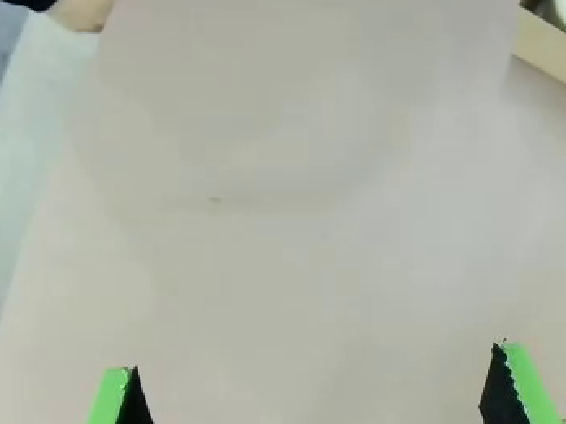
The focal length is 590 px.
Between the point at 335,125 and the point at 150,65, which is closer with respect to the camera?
the point at 335,125

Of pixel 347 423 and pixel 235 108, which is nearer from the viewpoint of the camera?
pixel 347 423

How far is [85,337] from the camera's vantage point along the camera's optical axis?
1.618 feet

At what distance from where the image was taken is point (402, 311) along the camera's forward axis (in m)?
0.401

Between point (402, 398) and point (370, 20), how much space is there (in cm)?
27.6

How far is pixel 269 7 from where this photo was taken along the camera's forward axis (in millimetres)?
450

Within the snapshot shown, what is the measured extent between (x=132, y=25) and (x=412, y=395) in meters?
0.383

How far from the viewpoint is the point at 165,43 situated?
1.580 ft

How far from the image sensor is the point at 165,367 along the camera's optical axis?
1.520 ft

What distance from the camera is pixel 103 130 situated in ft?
1.634

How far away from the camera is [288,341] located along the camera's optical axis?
0.428 metres

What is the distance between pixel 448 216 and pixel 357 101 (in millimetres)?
106

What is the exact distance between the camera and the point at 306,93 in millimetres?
435

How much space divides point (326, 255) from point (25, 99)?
1.567 meters

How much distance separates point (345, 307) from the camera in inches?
16.33

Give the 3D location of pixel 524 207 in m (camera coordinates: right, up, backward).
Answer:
(0.163, 0.004, -0.376)

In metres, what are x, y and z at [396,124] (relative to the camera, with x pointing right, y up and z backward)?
(0.080, 0.062, -0.410)

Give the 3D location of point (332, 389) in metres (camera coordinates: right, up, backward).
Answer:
(0.036, -0.128, -0.414)

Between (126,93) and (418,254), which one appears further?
(126,93)

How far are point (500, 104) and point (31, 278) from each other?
0.431m

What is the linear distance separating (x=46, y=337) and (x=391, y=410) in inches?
12.51
